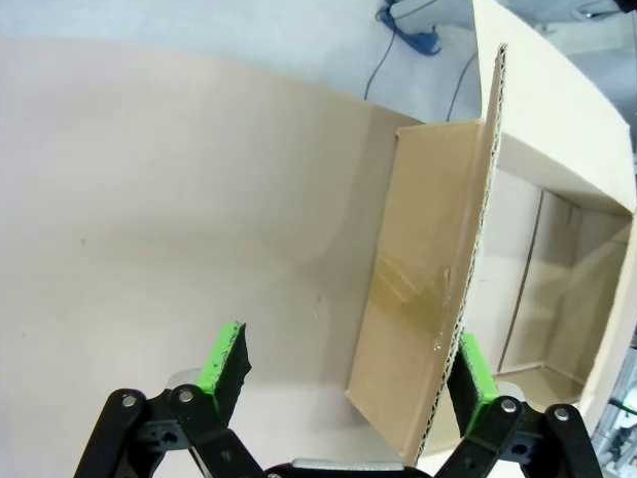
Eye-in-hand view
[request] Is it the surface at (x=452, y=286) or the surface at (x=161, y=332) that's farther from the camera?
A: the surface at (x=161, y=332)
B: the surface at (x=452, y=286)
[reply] A
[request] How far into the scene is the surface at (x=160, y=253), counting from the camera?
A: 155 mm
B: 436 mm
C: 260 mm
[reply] C
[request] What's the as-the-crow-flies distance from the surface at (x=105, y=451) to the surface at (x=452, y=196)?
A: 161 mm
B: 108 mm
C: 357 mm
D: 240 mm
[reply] D
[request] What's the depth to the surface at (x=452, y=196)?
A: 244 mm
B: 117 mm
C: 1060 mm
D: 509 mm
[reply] A
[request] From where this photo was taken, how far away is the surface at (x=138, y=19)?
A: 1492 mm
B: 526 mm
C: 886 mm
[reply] C
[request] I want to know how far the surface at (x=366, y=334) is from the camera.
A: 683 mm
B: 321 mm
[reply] B
